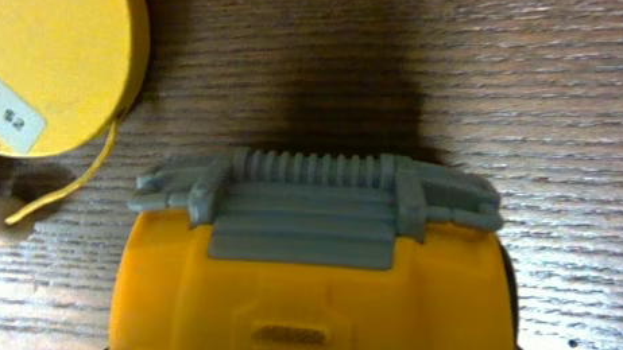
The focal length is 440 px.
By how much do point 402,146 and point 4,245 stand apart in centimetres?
10.0

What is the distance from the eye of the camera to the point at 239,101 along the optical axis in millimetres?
88

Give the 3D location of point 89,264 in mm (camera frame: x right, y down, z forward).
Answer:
(-55, 22, 106)

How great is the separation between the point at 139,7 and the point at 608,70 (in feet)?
0.276

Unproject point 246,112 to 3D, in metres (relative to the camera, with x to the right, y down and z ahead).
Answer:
(-0.013, -0.013, 0.088)

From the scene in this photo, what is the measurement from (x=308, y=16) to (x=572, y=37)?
4.6 centimetres

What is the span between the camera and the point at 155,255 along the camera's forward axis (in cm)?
6.3

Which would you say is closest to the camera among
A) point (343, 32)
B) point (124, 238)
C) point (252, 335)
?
point (252, 335)

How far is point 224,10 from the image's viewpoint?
0.082m

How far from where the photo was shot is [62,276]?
0.353 feet

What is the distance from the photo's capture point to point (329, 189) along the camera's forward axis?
7.1 cm

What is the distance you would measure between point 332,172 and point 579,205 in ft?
0.170

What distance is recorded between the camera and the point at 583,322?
96 millimetres

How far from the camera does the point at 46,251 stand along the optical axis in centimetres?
10.5

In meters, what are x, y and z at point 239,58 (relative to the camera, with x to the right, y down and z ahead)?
(-0.014, -0.023, 0.085)

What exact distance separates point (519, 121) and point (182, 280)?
0.067 m

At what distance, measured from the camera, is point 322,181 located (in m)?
0.072

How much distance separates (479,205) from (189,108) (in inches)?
2.29

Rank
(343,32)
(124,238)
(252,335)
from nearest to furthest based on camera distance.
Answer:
(252,335) → (343,32) → (124,238)

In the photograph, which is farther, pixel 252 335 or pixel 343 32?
pixel 343 32

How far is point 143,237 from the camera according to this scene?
0.213 ft

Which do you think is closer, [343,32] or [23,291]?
[343,32]

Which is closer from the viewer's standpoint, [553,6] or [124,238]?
[553,6]
